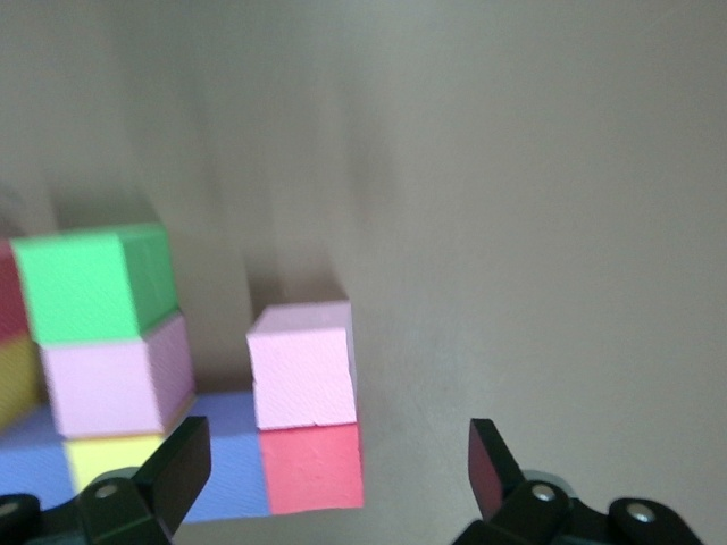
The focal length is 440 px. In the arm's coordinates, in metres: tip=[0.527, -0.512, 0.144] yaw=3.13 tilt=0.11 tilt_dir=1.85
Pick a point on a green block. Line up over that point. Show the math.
Green block: at (97, 284)
Going straight down, the gripper lands at: (343, 361)
Gap right in the image ≈ -0.138 m
Gap up in the image ≈ 0.044 m
Image right, in the arm's axes = (cos(yaw), sin(yaw)) = (cos(3.13), sin(3.13)) = (-1.000, 0.012)
Image up, in the arm's axes = (-sin(yaw), cos(yaw)) = (-0.012, -1.000)
Move = gap right * image right + gap up * image up = -0.138 * (-1.000, 0.012) + 0.044 * (-0.012, -1.000) = (0.137, -0.046) m
Goal = tip + move = (0.527, -0.512) + (0.137, -0.046) = (0.664, -0.558) m
Distance to move = sqrt(0.137^2 + (-0.046)^2) = 0.145 m
Already lined up (within 0.02 m)? 0.145 >= 0.02, so no
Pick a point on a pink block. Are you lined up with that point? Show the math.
Pink block: at (301, 343)
Going straight down, the gripper lands at: (343, 361)
Gap right in the image ≈ -0.022 m
Gap up in the image ≈ 0.012 m
Image right, in the arm's axes = (cos(yaw), sin(yaw)) = (cos(3.13), sin(3.13)) = (-1.000, 0.012)
Image up, in the arm's axes = (-sin(yaw), cos(yaw)) = (-0.012, -1.000)
Move = gap right * image right + gap up * image up = -0.022 * (-1.000, 0.012) + 0.012 * (-0.012, -1.000) = (0.022, -0.012) m
Goal = tip + move = (0.527, -0.512) + (0.022, -0.012) = (0.549, -0.524) m
Distance to move = sqrt(0.022^2 + (-0.012)^2) = 0.025 m
Lined up (within 0.02 m)? 0.025 >= 0.02, so no
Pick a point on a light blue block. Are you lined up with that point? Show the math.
Light blue block: at (233, 494)
Going straight down, the gripper lands at: (343, 361)
Gap right in the image ≈ -0.070 m
Gap up in the image ≈ -0.088 m
Image right, in the arm's axes = (cos(yaw), sin(yaw)) = (cos(3.13), sin(3.13)) = (-1.000, 0.012)
Image up, in the arm's axes = (-sin(yaw), cos(yaw)) = (-0.012, -1.000)
Move = gap right * image right + gap up * image up = -0.070 * (-1.000, 0.012) + (-0.088) * (-0.012, -1.000) = (0.071, 0.087) m
Goal = tip + move = (0.527, -0.512) + (0.071, 0.087) = (0.598, -0.425) m
Distance to move = sqrt(0.071^2 + 0.087^2) = 0.112 m
Lined up (within 0.02 m)? 0.112 >= 0.02, so no
